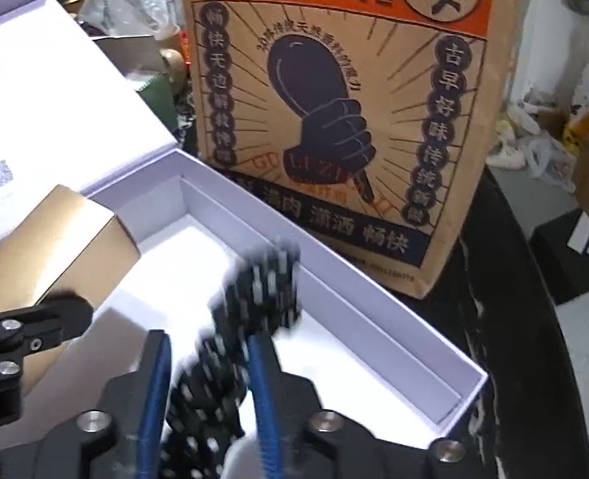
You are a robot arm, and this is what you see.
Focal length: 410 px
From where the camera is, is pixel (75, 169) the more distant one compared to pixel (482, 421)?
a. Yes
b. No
a. Yes
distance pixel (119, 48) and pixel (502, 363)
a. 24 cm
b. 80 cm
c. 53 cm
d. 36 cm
d. 36 cm
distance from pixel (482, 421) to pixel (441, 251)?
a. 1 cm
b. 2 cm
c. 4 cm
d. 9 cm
d. 9 cm
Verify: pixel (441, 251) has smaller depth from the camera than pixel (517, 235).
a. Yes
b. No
a. Yes
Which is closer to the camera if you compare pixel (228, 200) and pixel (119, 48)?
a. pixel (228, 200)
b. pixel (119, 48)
a. pixel (228, 200)
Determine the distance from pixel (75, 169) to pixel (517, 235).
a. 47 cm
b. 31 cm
b. 31 cm
